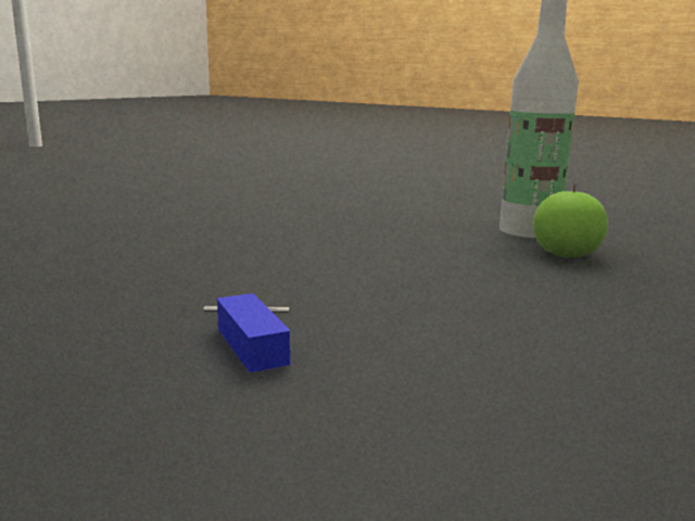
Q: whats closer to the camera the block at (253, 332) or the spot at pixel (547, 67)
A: block at (253, 332)
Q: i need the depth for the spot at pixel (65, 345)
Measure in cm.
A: 46.0
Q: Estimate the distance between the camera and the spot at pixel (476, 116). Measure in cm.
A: 276.8
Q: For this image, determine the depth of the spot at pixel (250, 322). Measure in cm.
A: 44.2
